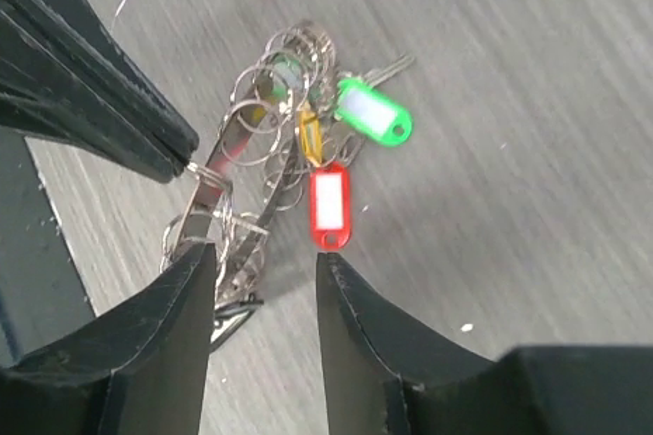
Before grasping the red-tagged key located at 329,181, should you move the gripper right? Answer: Yes
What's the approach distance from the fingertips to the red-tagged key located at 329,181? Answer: 11.4 centimeters
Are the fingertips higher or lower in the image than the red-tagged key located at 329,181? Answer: Lower
